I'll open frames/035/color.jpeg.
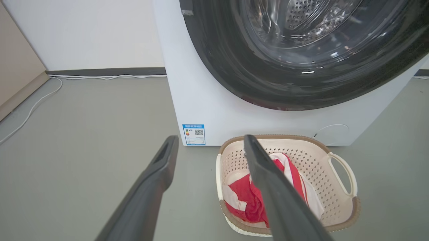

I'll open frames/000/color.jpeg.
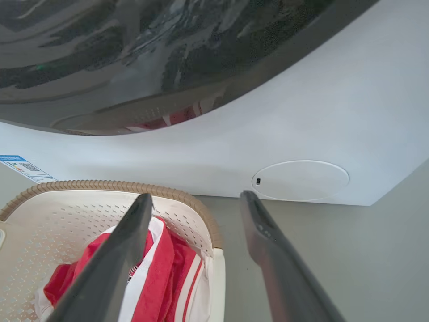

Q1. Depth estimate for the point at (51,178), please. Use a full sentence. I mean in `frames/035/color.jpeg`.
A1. Relative to the camera, the point at (51,178) sits at a depth of 49.9cm.

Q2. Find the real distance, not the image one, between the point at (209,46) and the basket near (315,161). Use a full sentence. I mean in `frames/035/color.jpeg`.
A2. From the point at (209,46) to the basket near (315,161) it is 40.1cm.

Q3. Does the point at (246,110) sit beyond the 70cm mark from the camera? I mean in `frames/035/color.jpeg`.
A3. Nope

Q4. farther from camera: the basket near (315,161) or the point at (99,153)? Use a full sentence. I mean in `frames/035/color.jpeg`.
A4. Of the pair the basket near (315,161) and the point at (99,153), the one farther out is the point at (99,153).

